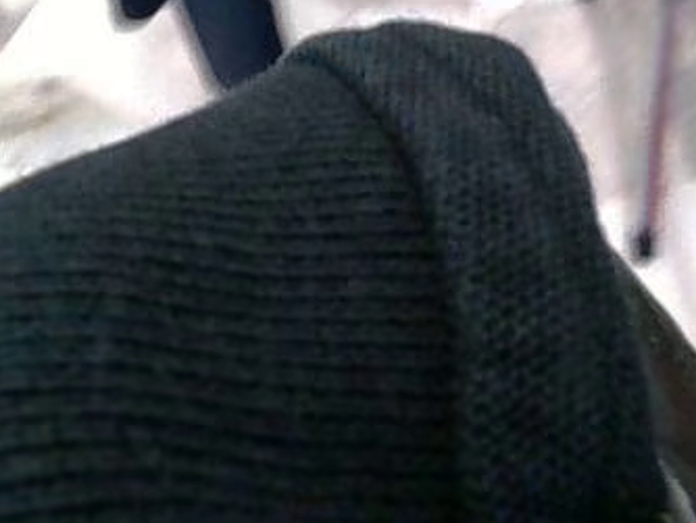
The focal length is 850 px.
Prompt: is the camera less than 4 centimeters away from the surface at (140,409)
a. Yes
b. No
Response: b

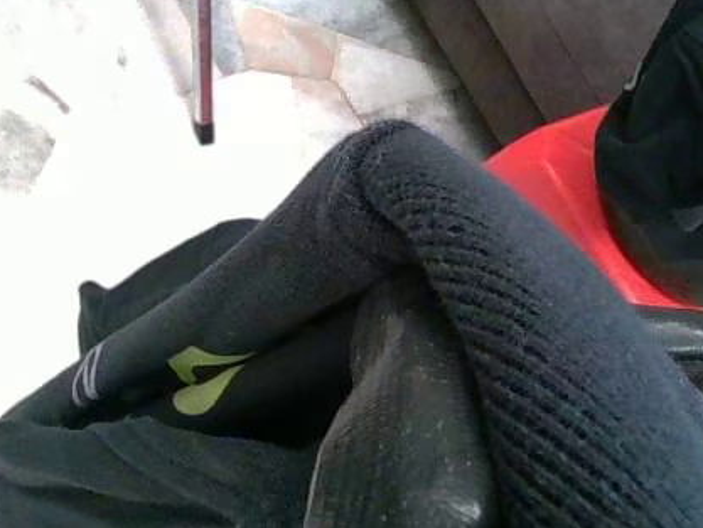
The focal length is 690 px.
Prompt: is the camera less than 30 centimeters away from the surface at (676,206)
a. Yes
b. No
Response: b

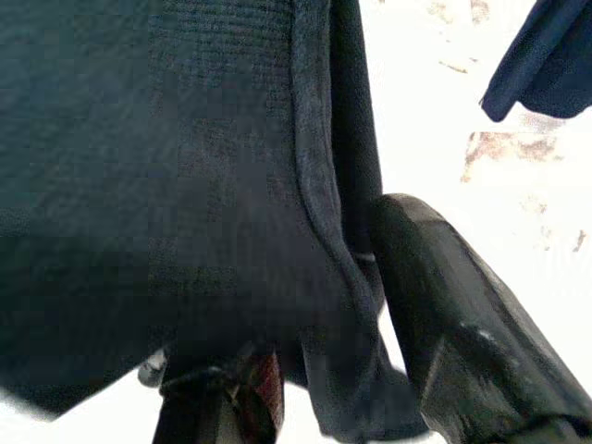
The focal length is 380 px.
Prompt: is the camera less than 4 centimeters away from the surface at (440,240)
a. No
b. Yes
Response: a

